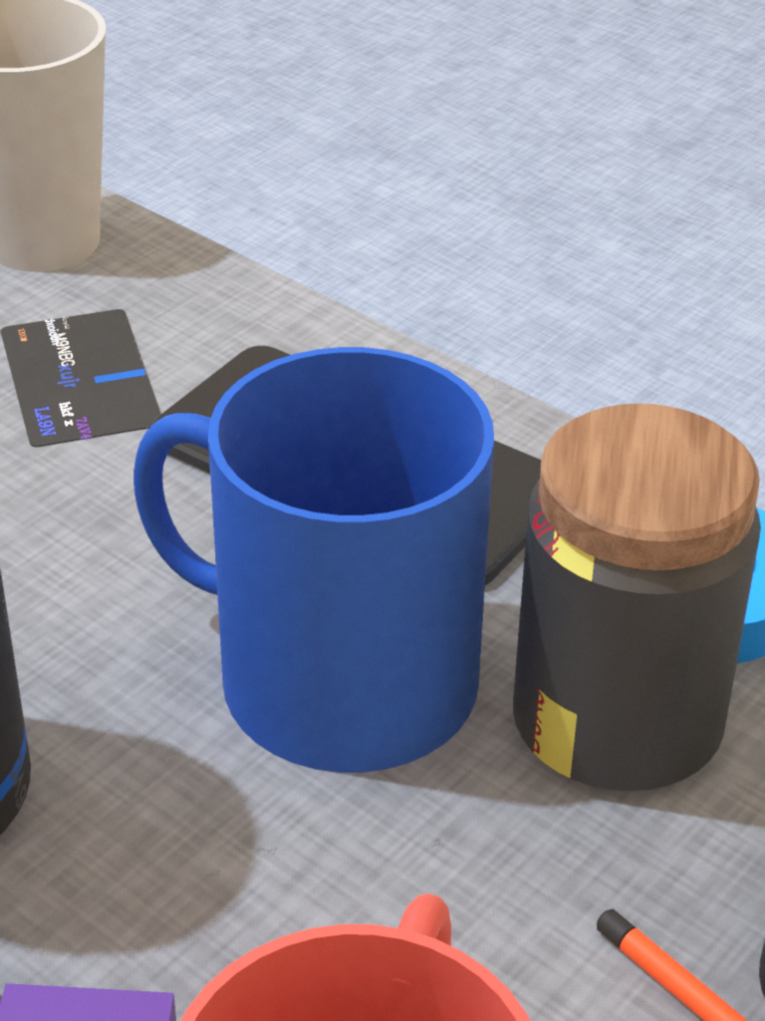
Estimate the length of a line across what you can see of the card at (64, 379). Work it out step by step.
True span: about 5.4 cm
Edge pixels: (15, 388), (143, 366)
Span in pixels = sqrt((143 - 15)^2 + (388 - 366)^2) = 130 px
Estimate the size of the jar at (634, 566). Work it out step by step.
True span: about 12.4 cm
Edge pixels: (595, 785), (664, 406)
Span in pixels = sqrt((664 - 595)^2 + (785 - 406)^2) = 385 px
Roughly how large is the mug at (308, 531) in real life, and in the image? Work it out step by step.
True span: about 13.6 cm
Edge pixels: (294, 763), (320, 349)
Span in pixels = sqrt((320 - 294)^2 + (763 - 349)^2) = 415 px
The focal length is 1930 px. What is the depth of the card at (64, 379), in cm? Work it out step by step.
Depth = focal length * true span / span in pixels = 1930 * 5.4 / 130 = 80.2 cm
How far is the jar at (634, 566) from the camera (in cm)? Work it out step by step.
Depth = focal length * true span / span in pixels = 1930 * 12.4 / 385 = 62.2 cm
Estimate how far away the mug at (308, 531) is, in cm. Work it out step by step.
Depth = focal length * true span / span in pixels = 1930 * 13.6 / 415 = 63.2 cm
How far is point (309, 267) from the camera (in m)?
2.129
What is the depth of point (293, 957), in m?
0.459
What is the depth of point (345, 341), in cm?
82.1
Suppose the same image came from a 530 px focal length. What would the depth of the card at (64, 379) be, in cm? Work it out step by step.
Depth = focal length * true span / span in pixels = 530 * 5.4 / 130 = 22.0 cm
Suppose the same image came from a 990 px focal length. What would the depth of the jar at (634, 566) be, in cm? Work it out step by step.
Depth = focal length * true span / span in pixels = 990 * 12.4 / 385 = 31.9 cm
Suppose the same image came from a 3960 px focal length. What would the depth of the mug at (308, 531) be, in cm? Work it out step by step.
Depth = focal length * true span / span in pixels = 3960 * 13.6 / 415 = 129.8 cm
